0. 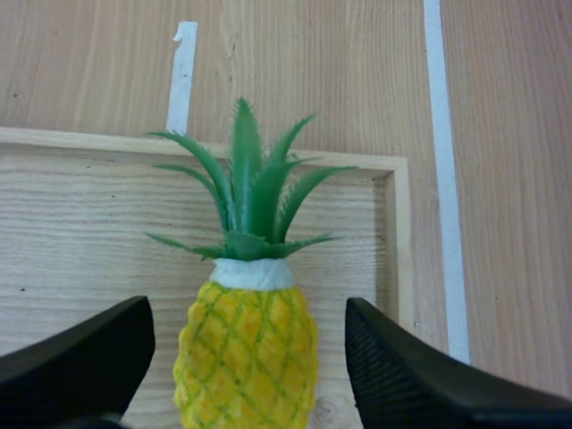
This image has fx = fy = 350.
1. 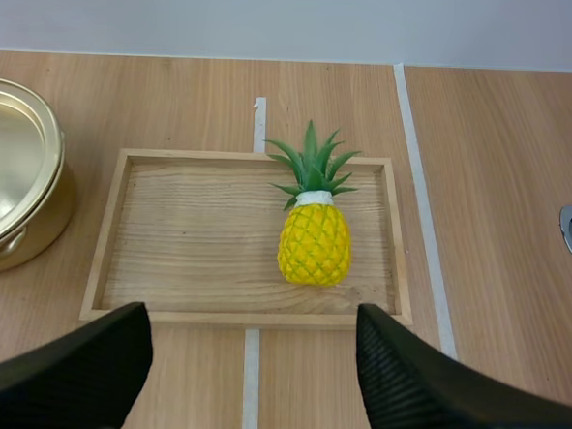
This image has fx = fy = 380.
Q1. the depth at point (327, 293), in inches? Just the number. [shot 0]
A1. 7.3

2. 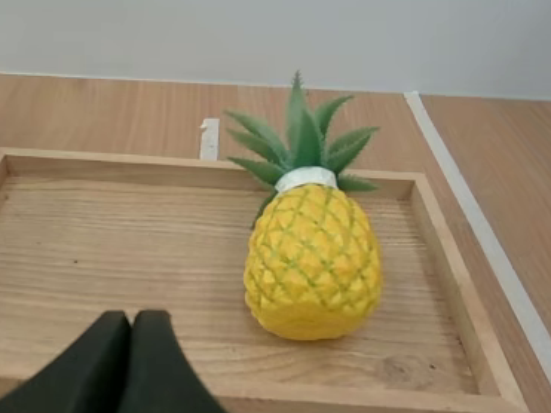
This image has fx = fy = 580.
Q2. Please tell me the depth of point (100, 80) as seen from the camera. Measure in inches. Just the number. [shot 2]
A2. 18.3

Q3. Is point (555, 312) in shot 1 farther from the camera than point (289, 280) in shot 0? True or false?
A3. True.

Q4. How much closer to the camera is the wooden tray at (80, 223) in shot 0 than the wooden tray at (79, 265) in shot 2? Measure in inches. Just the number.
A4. 4.2

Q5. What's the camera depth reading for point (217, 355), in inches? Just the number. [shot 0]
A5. 4.8

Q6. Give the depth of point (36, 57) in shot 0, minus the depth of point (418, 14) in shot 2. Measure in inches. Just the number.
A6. -9.6

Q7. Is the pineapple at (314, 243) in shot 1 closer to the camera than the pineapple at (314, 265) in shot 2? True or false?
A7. False.

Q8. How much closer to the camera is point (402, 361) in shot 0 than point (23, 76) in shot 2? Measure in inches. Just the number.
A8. 15.3

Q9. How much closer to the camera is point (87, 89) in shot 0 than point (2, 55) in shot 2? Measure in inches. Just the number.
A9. 9.6

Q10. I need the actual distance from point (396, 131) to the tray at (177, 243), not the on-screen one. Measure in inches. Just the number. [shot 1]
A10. 10.1

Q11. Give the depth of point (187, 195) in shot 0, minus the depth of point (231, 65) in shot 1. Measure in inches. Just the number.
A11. -10.0

